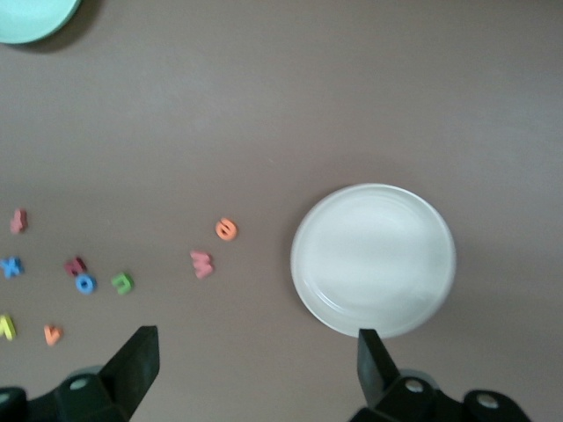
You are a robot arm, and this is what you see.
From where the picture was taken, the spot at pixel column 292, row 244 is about 450 millimeters away.
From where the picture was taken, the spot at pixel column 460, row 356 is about 455 millimeters away.
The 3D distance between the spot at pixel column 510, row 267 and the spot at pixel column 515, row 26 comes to 289 millimeters.
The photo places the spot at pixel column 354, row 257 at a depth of 440 millimeters.
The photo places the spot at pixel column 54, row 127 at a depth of 453 millimeters.
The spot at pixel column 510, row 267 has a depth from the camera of 431 millimeters.
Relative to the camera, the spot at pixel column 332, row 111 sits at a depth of 420 millimeters.
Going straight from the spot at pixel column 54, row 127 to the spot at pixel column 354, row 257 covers 436 millimeters.
